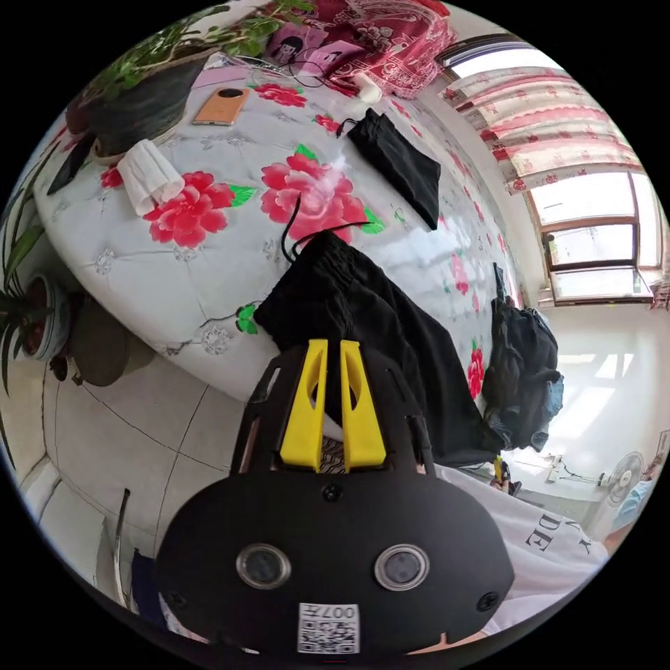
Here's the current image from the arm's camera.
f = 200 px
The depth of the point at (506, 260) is 129 cm.
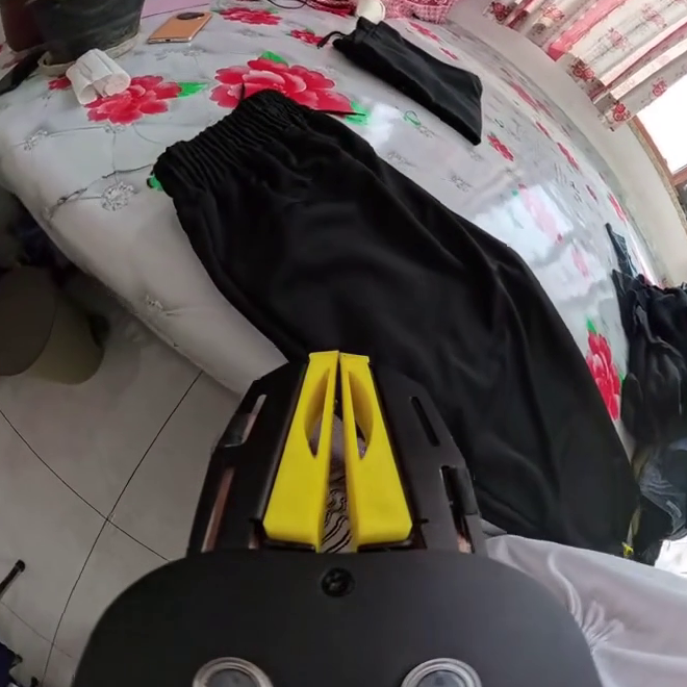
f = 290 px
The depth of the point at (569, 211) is 69 cm.
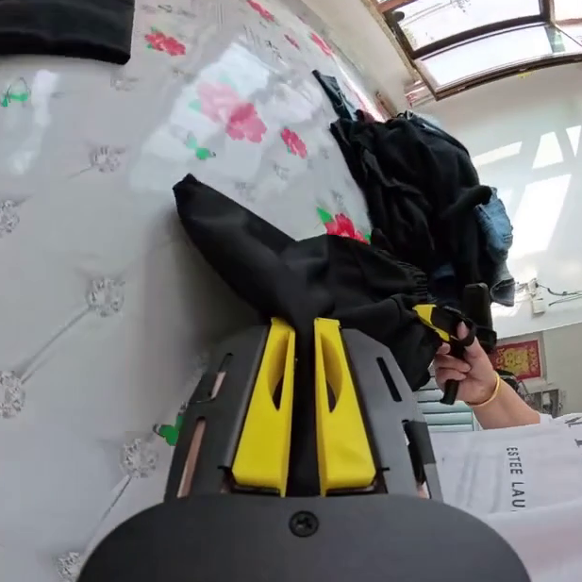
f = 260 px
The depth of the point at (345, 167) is 78 cm.
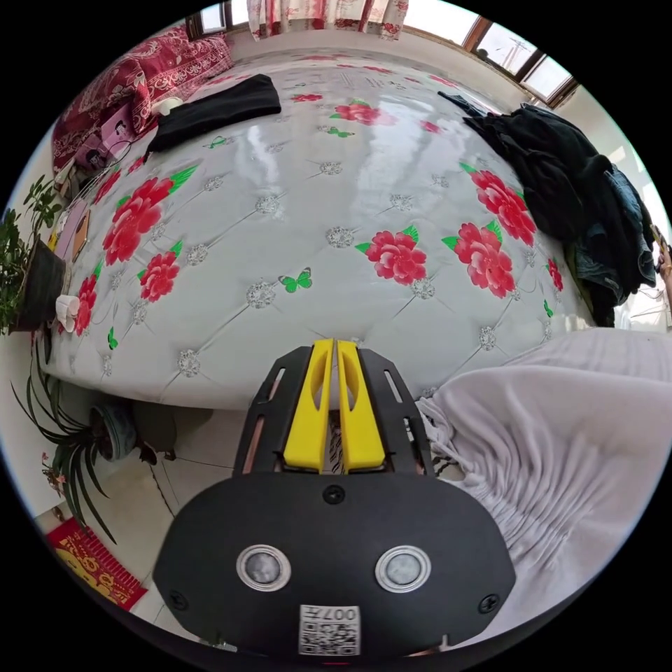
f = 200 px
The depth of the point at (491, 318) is 26 cm.
